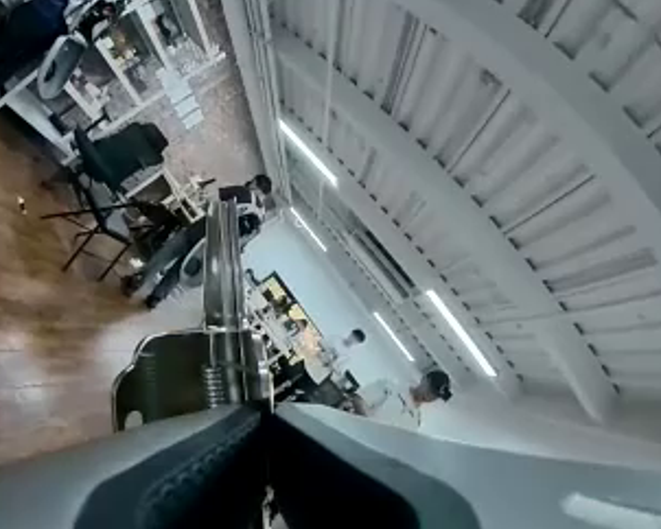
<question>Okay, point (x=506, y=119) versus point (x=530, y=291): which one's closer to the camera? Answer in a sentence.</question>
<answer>From the camera's viewpoint, the closer of point (x=506, y=119) and point (x=530, y=291) is point (x=506, y=119).</answer>
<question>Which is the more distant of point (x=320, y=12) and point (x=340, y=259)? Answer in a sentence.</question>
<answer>Of point (x=320, y=12) and point (x=340, y=259), the more distant from the viewpoint is point (x=340, y=259).</answer>
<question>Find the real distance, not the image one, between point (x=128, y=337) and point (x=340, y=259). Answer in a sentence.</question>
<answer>The estimated distance from point (x=340, y=259) to point (x=128, y=337) is 3.88m.</answer>
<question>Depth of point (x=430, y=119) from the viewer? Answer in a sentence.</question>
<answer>The estimated depth of point (x=430, y=119) from the camera is 2.81m.</answer>
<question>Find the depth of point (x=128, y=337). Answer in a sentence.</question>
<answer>In this image, the depth of point (x=128, y=337) is roughly 1.99m.</answer>
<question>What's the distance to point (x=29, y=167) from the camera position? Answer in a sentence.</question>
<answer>The depth of point (x=29, y=167) is 1.80m.</answer>
